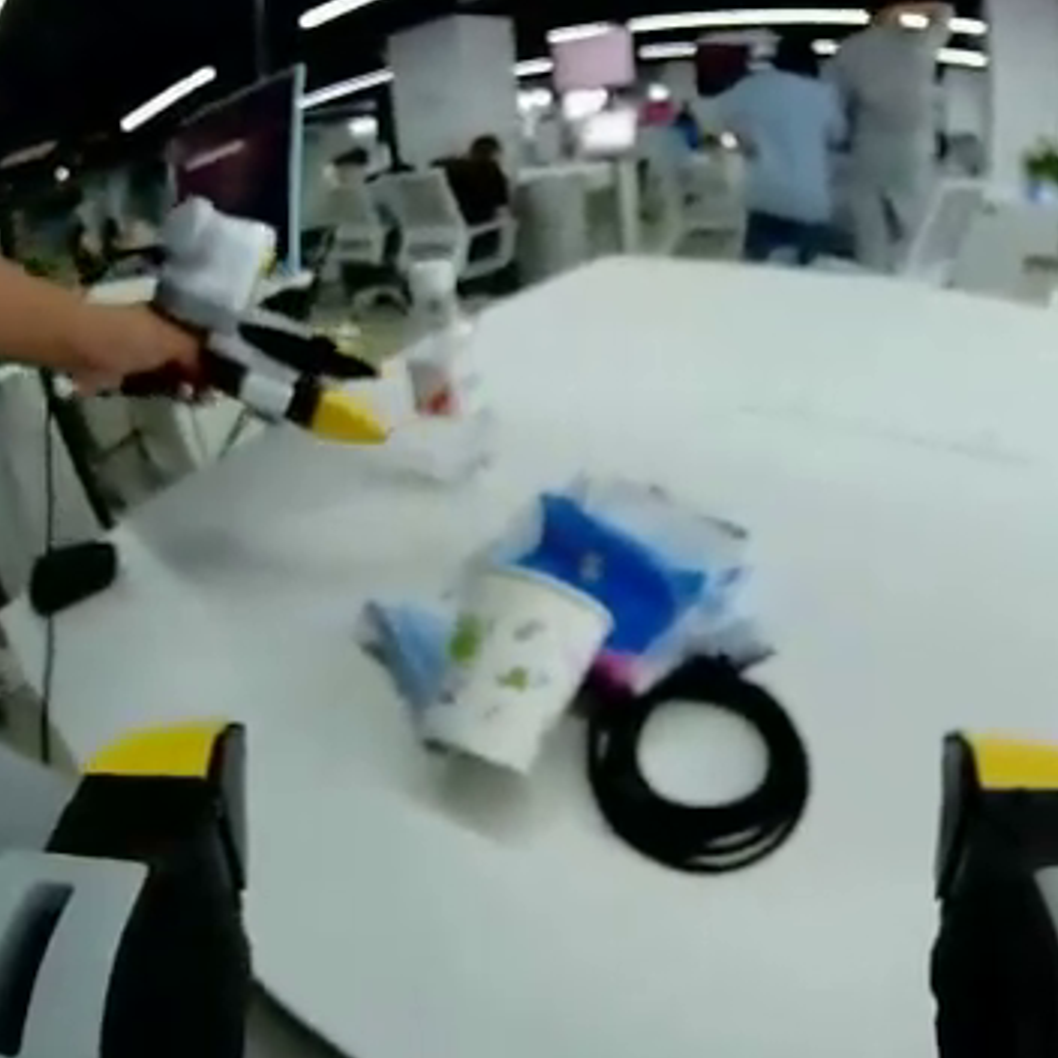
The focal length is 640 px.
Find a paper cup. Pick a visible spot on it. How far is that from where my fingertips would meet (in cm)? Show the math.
Where the fingertips would meet: pixel (633, 715), depth ≈ 12.8 cm
Paper cup: pixel (524, 647), depth ≈ 26.0 cm
Ahead = object depth − fingertip depth = 26.0 − 12.8 = 13.2 cm
Right of the fingertips ≈ -3.5 cm
Down from the fingertips ≈ 2.5 cm
Total distance = √(ahead² + right² + down²) = √(13.2² + (-3.5)² + 2.5²) = 13.9 cm
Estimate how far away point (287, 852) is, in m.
0.234
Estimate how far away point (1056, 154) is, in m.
2.396
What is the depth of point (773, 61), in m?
2.278
